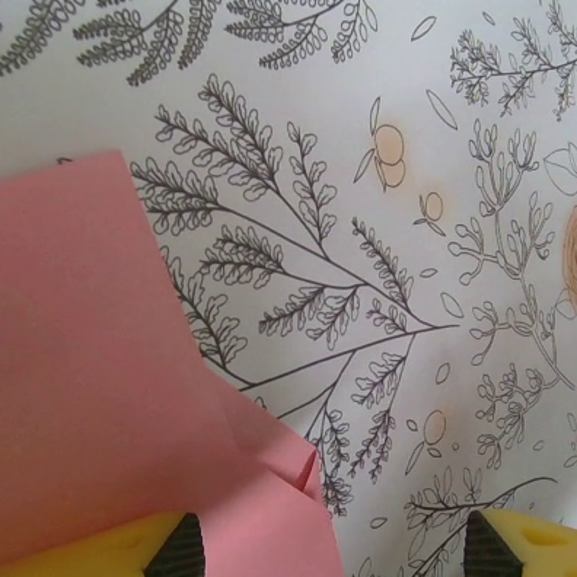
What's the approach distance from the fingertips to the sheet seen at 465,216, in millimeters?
75 mm.

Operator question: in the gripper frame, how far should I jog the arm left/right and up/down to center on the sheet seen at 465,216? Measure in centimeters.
The alignment correction needed for the sheet seen at 465,216 in the end effector's frame is 3.5 cm to the right and 3.4 cm up.

